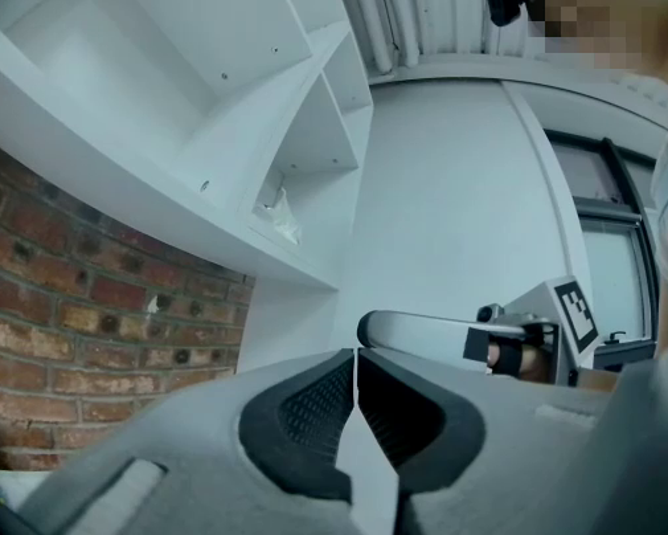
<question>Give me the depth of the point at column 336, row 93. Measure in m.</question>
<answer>0.53m</answer>
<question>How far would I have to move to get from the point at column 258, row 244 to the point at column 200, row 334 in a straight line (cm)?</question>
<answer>40cm</answer>
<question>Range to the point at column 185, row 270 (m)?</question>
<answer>0.41m</answer>
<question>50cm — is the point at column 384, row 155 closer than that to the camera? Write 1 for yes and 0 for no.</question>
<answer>0</answer>
